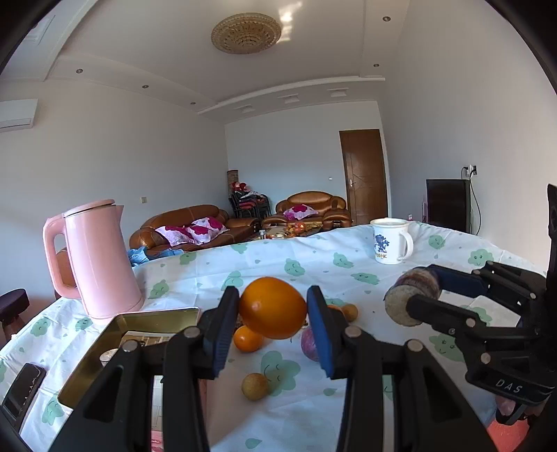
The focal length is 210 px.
Tell me how far it is between the surface at (203, 144) and the desk at (313, 414). 4.47 m.
What is the distance between the camera and the desk at (313, 414)? 0.14 m.
The surface at (107, 143) or the small tan round fruit at (255, 386): which one is farther away from the camera? The surface at (107, 143).
The surface at (203, 144) is less than 8 m from camera, true? Write 1 for yes and 0 for no. 1
Depth check: is the surface at (312, 219) in front of the surface at (140, 224) from the camera's point of view? Write 1 for yes and 0 for no. 0
the surface at (395, 193) or the surface at (224, 162) nearer to camera The surface at (395, 193).
